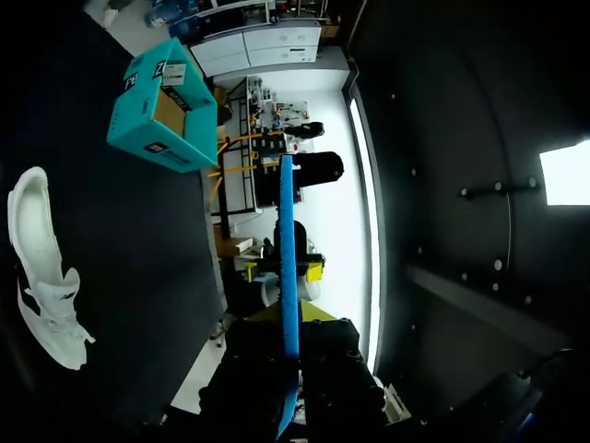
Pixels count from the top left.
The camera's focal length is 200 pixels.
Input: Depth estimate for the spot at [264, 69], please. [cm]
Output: Roughly 245 cm from the viewpoint.
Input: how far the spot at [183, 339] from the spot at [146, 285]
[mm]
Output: It comes to 242 mm.
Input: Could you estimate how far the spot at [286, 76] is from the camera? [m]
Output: Close to 2.67 m.
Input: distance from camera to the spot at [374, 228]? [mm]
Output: Depth: 2925 mm.
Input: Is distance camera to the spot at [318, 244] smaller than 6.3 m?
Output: Yes
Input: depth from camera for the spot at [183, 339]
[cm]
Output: Maybe 49 cm.
